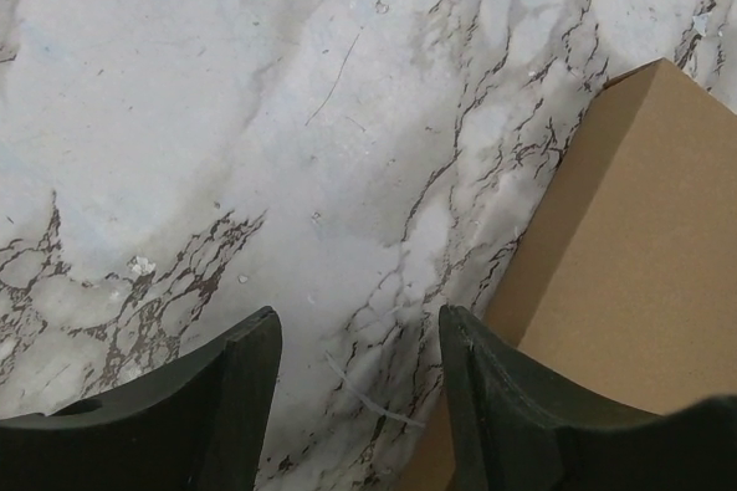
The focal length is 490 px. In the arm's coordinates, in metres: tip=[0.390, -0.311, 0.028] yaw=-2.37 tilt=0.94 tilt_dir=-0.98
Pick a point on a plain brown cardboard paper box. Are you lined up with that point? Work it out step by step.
Plain brown cardboard paper box: at (636, 287)
Going straight down, the gripper lands at: (353, 314)
Gap right in the image ≈ 0.078 m
Gap up in the image ≈ 0.008 m
Image right, in the arm's axes = (cos(yaw), sin(yaw)) = (cos(-2.37), sin(-2.37)) = (-0.717, -0.697)
Image up, in the arm's axes = (-sin(yaw), cos(yaw)) = (0.697, -0.717)
Move = gap right × image right + gap up × image up = 0.078 × (-0.717, -0.697) + 0.008 × (0.697, -0.717) = (-0.050, -0.060) m
New position = tip + move = (0.390, -0.311) + (-0.050, -0.060) = (0.340, -0.371) m
Length of the move = √((-0.050)² + (-0.060)²) = 0.078 m
Lined up (within 0.02 m)? 0.078 ≥ 0.02, so no
